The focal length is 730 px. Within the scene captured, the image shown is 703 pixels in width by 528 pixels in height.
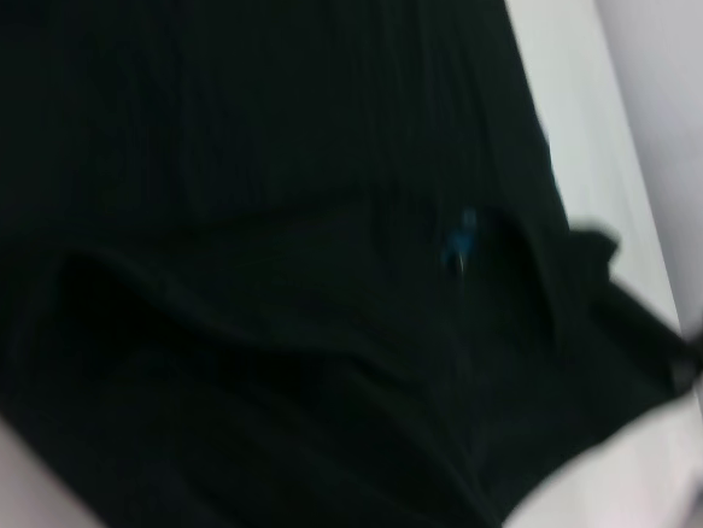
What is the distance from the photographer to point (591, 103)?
750mm

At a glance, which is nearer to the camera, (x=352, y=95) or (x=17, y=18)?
(x=17, y=18)

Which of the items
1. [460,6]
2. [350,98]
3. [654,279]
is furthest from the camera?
[654,279]

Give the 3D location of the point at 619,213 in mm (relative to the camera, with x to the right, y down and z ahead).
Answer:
(268, -50, 745)

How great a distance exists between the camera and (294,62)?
0.321m

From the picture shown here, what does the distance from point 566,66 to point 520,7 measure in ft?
0.352

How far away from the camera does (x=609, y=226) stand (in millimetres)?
703

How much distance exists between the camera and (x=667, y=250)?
903 mm

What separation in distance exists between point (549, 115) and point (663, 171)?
1.153ft

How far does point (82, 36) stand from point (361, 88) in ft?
0.530

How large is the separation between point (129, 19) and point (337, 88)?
12.0 cm

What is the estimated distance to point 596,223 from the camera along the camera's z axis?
0.667 m

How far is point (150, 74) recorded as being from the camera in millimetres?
249

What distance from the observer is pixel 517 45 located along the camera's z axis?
1.928 ft

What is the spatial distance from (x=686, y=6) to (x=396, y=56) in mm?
623

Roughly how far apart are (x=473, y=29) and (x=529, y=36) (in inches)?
5.30

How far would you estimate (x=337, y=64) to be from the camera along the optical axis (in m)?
0.349

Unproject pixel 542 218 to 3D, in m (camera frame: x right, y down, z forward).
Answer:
(0.137, -0.033, 0.534)

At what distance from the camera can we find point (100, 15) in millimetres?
234

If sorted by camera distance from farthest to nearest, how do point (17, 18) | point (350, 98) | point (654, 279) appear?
point (654, 279)
point (350, 98)
point (17, 18)

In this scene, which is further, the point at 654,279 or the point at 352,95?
the point at 654,279

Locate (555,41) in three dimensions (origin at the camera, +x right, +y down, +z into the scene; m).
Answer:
(0.187, -0.205, 0.686)

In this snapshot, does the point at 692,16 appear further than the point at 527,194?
Yes
